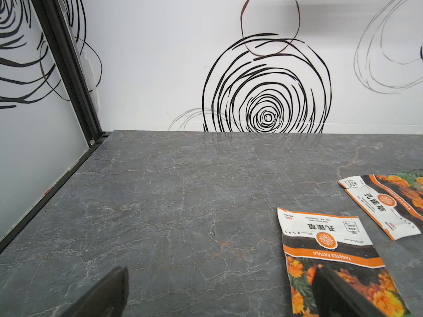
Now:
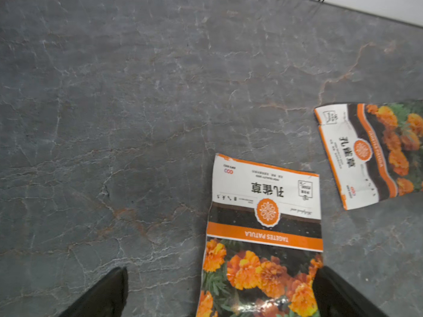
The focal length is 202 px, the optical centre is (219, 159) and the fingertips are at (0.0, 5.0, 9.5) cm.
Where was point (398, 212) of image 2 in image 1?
out of view
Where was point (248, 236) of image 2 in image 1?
[316, 255]
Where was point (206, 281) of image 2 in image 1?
[293, 283]
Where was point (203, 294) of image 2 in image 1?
[293, 291]
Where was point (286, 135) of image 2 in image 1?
[323, 196]
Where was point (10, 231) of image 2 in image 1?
[160, 254]
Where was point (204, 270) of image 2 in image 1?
[289, 275]
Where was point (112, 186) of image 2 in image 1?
[216, 229]
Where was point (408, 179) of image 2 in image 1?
out of view
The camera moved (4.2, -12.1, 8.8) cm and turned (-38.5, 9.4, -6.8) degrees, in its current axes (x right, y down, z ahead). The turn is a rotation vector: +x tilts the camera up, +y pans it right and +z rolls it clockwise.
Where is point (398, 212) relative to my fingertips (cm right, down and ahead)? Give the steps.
Match in image 1: out of view, so can't triangulate
Depth by eye ≈ 22.2 cm
Right of the camera ≈ 19.8 cm
Down from the camera ≈ 5.5 cm
From the fingertips = (right, down, depth) - fingertips = (19.8, 5.5, 22.2) - (0.0, 5.0, 9.5) = (19.8, 0.5, 12.7) cm
Between the fingers? no
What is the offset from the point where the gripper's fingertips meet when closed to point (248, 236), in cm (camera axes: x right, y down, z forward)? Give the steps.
Match in image 1: (316, 255)
Lens distortion: small
Without the rotation = (316, 255) rotated by (38.5, -9.4, 6.8) degrees = (268, 118)
Shift in y = 118 - 236 = -118 px
Pixels from centre = 118 - 159 = -41 px
Depth = (focal length * move down - pixels from centre * move ahead) / shift = (202 * (-12.1) - (-41) * 8.8) / (-118) = (-2444.2 - (-360.8)) / (-118) = -2083.4 / (-118) = 17.7 cm
Right of the camera ≈ 2.5 cm
Down from the camera ≈ 6.3 cm
From the fingertips = (right, down, depth) - fingertips = (2.5, 6.3, 17.7) - (0.0, 5.0, 9.5) = (2.5, 1.3, 8.2) cm
Between the fingers? no
